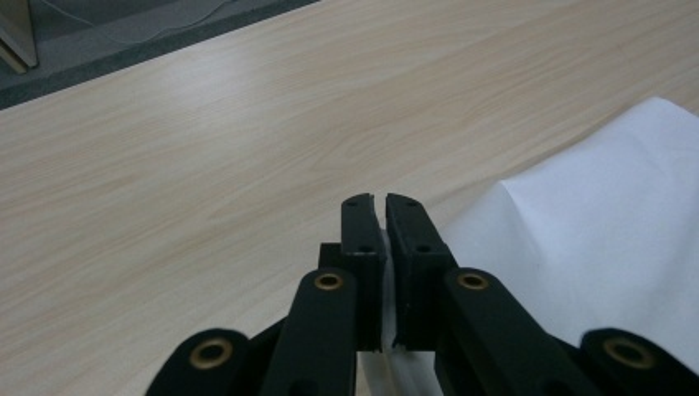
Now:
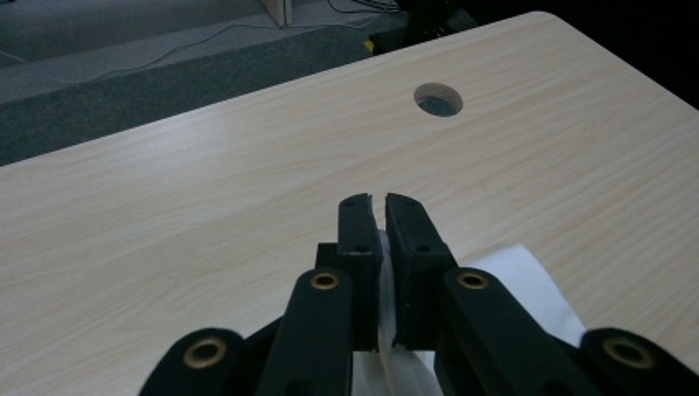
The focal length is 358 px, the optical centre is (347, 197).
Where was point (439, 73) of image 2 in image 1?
out of view
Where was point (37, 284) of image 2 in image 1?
[233, 137]
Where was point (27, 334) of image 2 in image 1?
[239, 171]
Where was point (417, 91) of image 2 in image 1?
out of view
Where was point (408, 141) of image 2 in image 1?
[535, 17]
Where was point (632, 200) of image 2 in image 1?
out of view
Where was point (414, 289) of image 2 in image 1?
on the gripper
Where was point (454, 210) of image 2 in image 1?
[592, 72]
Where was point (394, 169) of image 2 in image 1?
[527, 40]
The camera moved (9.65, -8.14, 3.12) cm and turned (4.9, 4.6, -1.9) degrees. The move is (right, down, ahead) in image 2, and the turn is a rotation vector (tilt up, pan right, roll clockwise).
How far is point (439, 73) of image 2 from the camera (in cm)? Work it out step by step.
In image 1: out of view, so can't triangulate
Estimated depth ≈ 37.8 cm
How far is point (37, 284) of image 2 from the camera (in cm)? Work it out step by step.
In image 1: (233, 137)
Lens distortion: small
Without the rotation = (233, 137) rotated by (-4.9, -4.6, 1.9) degrees = (204, 163)
Disparity in x = 204 − 37 = 167 px
Pixels from centre = 204 − 347 = -143 px
Depth = (focal length × move right − pixels from centre × move ahead) / disparity = (358 × 9.65 − (-143) × 3.12) / 167 = (3454.7 − (-446.16)) / 167 = 3900.86 / 167 = 23.4 cm
